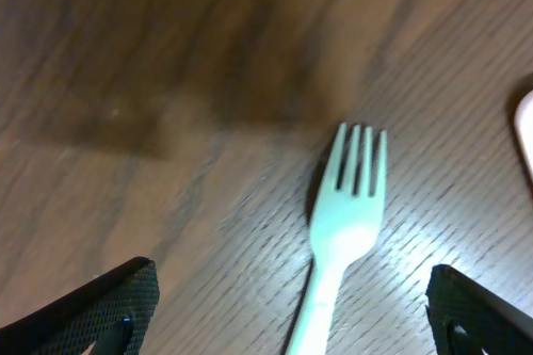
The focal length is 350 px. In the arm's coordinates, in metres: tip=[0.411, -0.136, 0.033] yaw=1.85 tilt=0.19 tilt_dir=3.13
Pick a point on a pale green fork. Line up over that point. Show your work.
Pale green fork: at (346, 221)
Going straight down, the gripper lands at: (284, 223)
Offset right in the picture: about 0.023 m
Offset up in the picture: about 0.006 m
Picture right, in the arm's axes = (cos(yaw), sin(yaw)) = (cos(1.85), sin(1.85)) = (-0.276, 0.961)
Picture up, in the arm's axes = (-sin(yaw), cos(yaw)) = (-0.961, -0.276)
Move = offset right * picture right + offset up * picture up = 0.023 * (-0.276, 0.961) + 0.006 * (-0.961, -0.276) = (-0.012, 0.020) m
Goal = tip + move = (0.411, -0.136) + (-0.012, 0.020) = (0.399, -0.116) m
Distance to move = sqrt((-0.012)^2 + 0.020^2) = 0.023 m
Lined up before moving (within 0.02 m)? 0.023 >= 0.02, so no
